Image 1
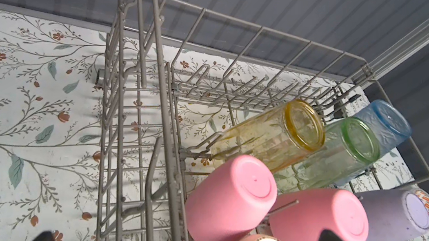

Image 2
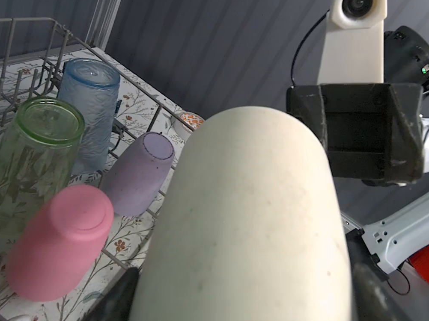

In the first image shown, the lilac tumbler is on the right.
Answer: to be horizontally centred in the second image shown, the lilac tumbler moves right.
